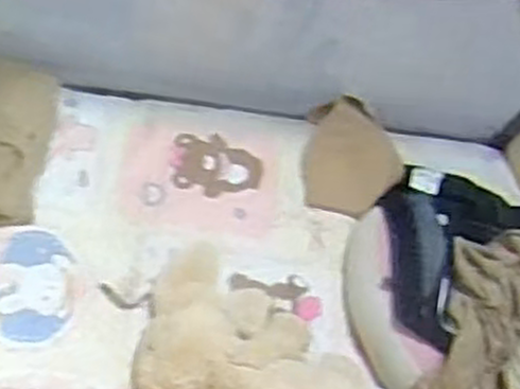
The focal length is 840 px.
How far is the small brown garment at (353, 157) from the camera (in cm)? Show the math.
Endpoints: (352, 97), (352, 218)
Actual span ~ 17.4 cm
Apparent span = 218 - 97 = 121 px
Distance from the camera = focal length * actual span / apparent span = 840 * 17.4 / 121 = 120.8 cm
